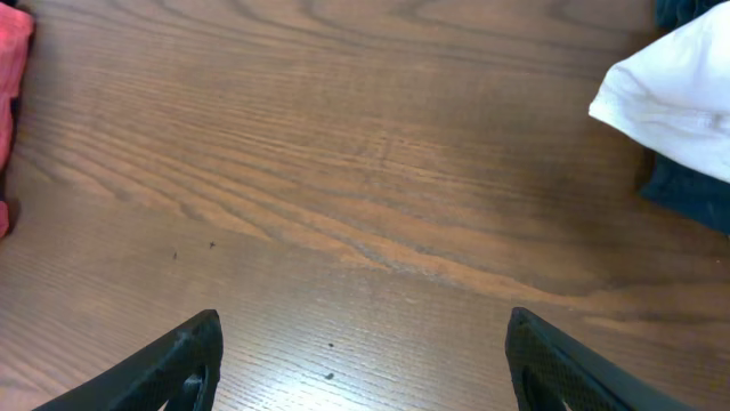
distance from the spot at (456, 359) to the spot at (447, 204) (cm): 11.6
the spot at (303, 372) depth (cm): 28.6
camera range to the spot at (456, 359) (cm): 26.6
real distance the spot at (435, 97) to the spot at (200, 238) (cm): 24.7
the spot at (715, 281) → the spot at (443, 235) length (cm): 18.1
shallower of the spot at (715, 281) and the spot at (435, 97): spot at (715, 281)
